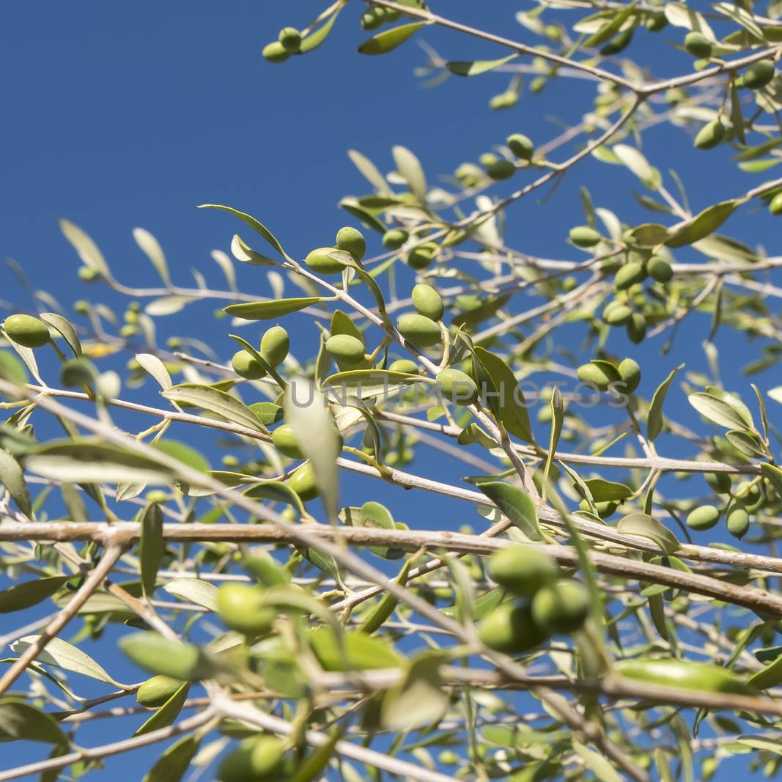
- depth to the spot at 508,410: 20.2 inches
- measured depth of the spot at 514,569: 12.9 inches
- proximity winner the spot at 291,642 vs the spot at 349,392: The spot at 291,642
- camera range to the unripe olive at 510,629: 13.0 inches
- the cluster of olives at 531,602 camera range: 13.2 inches
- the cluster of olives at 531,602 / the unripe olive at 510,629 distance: 0.4 inches
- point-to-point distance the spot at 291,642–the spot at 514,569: 2.7 inches
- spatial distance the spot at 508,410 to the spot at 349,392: 2.8 inches
